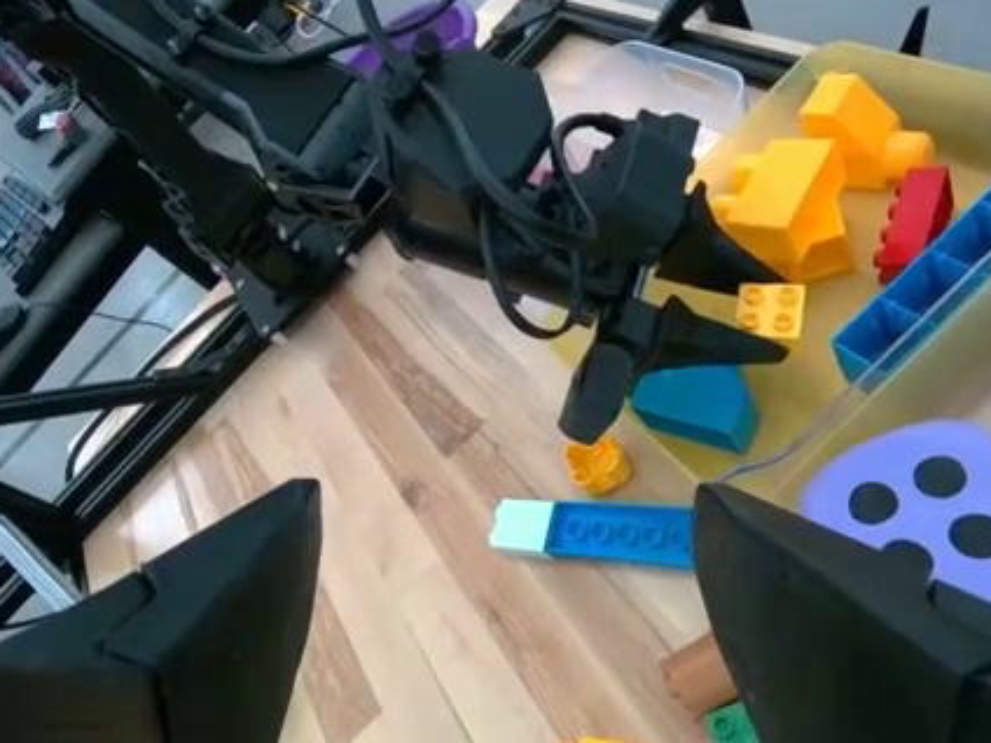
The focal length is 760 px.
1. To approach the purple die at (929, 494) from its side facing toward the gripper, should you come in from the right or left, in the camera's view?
left
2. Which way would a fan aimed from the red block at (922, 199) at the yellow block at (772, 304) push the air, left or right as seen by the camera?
left
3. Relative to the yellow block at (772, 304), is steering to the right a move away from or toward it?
toward
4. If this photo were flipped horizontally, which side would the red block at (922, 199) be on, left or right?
left
